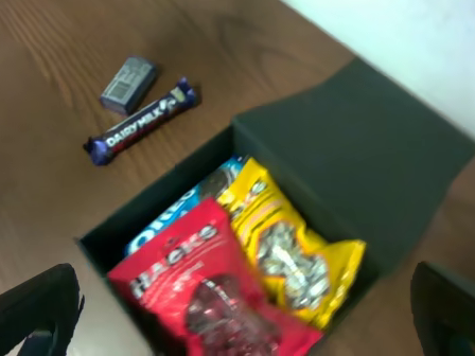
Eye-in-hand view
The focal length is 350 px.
- Which side of the image, left or right, is nearer to the box at pixel x=364, y=156?
Options: left | right
- right
- If the camera turned toward the box at pixel x=364, y=156 and badly overshot, from which edge of the view would the box at pixel x=364, y=156 leave, left or right?
Options: left | right
- left
